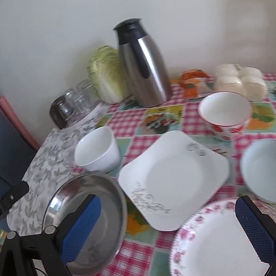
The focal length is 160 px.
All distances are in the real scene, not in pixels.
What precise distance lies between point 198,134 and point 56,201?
380 mm

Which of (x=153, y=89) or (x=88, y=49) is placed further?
(x=88, y=49)

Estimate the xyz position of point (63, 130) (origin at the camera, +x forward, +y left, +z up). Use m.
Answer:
(0.627, 0.312, 0.034)

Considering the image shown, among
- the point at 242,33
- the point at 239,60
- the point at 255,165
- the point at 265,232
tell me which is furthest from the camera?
the point at 239,60

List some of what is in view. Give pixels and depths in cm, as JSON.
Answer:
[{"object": "pale blue bowl", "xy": [272, 169], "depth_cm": 19.6}, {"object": "pan", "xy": [107, 225], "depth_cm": 28.0}, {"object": "floral round plate", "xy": [219, 255], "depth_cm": 16.6}, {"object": "cabbage", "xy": [108, 74], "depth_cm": 49.4}, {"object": "strawberry bowl", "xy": [224, 115], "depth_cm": 33.7}, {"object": "steel thermos", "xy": [144, 65], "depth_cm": 36.6}]

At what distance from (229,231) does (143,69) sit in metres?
0.38

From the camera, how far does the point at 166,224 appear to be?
0.22 meters

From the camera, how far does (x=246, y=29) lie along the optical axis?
1.187 ft

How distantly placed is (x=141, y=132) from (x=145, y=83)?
14.6cm

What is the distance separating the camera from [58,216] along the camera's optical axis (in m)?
0.33

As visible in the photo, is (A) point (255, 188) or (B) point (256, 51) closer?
(A) point (255, 188)

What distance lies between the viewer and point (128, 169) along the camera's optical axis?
322mm

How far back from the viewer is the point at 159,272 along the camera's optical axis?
0.18 meters

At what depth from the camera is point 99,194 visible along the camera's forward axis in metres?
0.34

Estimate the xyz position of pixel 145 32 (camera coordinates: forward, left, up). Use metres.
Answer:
(0.382, -0.006, 0.293)

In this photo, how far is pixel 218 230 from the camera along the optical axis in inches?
7.56

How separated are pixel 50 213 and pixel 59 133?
403 millimetres

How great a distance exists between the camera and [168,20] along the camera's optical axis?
0.45 meters
